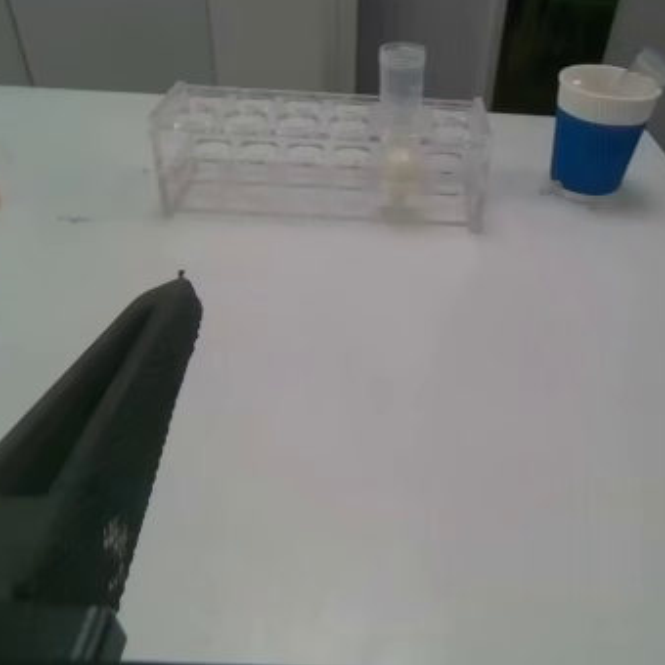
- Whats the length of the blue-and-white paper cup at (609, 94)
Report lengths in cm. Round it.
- Approximately 10cm.
